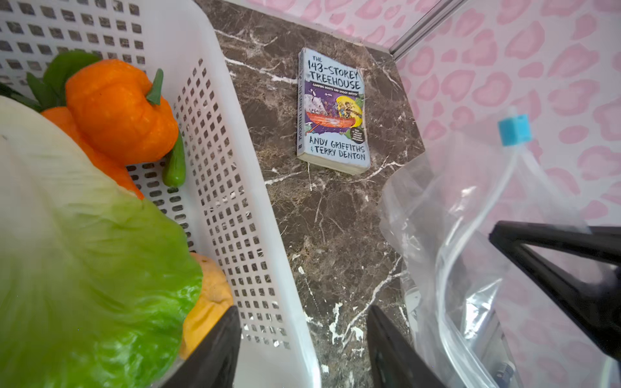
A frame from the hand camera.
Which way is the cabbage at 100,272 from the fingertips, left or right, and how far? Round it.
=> left: 11 centimetres
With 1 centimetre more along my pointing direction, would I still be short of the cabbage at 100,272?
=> yes
